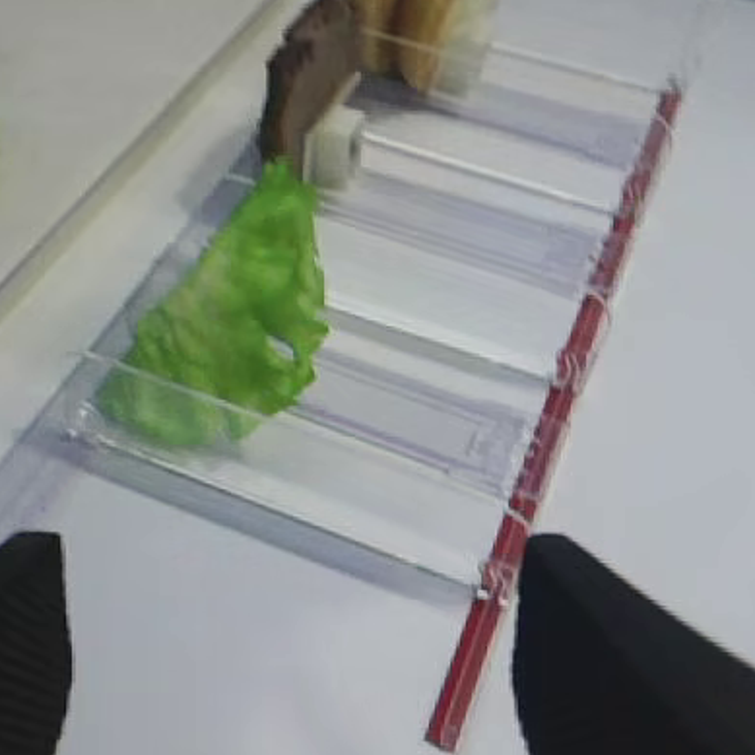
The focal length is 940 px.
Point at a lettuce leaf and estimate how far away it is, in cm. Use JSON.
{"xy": [239, 330], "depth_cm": 33.4}
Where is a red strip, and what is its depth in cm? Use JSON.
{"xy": [484, 618], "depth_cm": 32.8}
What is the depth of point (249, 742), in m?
0.30
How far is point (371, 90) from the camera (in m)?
0.52
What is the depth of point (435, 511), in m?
0.35
